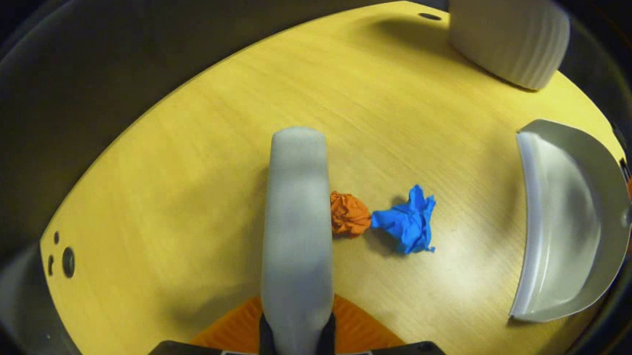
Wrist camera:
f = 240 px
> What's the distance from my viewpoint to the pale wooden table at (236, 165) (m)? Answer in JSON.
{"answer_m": 0.204}
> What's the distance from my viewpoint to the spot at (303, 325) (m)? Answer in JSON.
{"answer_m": 0.091}
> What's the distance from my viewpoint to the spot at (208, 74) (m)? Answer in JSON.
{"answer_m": 0.289}
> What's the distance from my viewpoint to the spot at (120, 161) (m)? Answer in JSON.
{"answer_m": 0.234}
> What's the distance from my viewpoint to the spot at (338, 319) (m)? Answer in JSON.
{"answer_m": 0.099}
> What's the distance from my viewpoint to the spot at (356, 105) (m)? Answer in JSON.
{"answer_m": 0.224}
